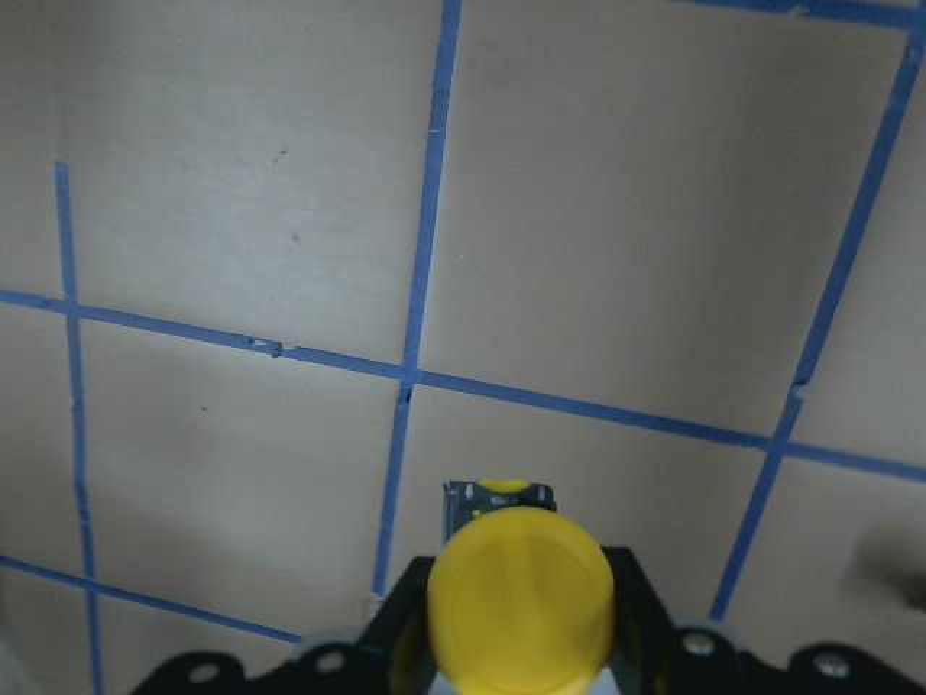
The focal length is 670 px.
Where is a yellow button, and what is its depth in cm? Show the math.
Pixel: (523, 582)
Endpoints: (428, 600), (614, 600)
Apparent size = 614 - 428 = 186 px
Physical size ≈ 3.8 cm
Distance = focal length × physical size / apparent size = 670 × 3.8 / 186 = 13.7 cm
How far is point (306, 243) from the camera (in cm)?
43.0
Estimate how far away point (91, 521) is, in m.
0.543
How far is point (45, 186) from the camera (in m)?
0.448
